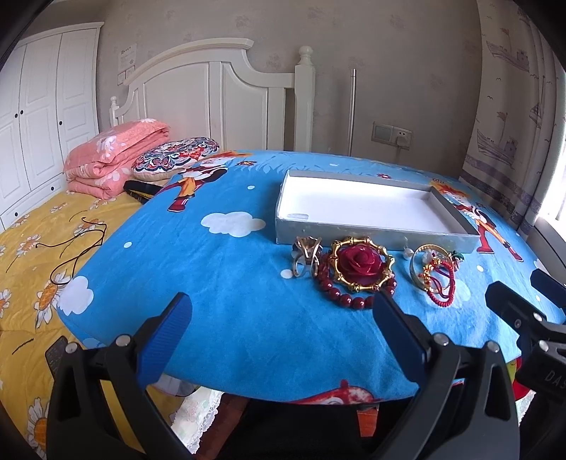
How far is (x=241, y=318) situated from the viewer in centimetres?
16.9

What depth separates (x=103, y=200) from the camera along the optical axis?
30.55 inches

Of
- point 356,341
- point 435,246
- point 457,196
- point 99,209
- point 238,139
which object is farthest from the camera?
point 238,139

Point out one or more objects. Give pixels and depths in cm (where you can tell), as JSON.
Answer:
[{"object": "blue cartoon cloth", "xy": [212, 283], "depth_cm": 20.0}, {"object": "gold bamboo-style bangle", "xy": [362, 264]}, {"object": "dark red bead bracelet", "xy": [348, 295]}]

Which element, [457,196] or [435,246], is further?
[457,196]

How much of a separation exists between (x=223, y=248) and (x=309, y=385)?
0.570 ft

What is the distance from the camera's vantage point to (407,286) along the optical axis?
0.196 m

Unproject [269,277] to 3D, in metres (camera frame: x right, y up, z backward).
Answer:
(-0.013, -0.043, -0.211)

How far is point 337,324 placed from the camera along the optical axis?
0.542ft

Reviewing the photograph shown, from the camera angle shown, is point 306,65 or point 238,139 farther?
point 238,139

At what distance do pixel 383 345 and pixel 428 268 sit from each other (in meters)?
0.116

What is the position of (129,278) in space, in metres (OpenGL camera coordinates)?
(-0.169, -0.050, -0.195)

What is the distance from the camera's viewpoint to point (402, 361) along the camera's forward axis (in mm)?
69

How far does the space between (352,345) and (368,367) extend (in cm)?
2.3

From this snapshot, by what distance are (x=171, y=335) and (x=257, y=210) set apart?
249mm

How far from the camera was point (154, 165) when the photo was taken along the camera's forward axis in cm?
65.1

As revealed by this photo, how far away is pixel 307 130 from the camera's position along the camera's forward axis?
33.43 inches

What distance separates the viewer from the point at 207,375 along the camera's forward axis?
126 millimetres
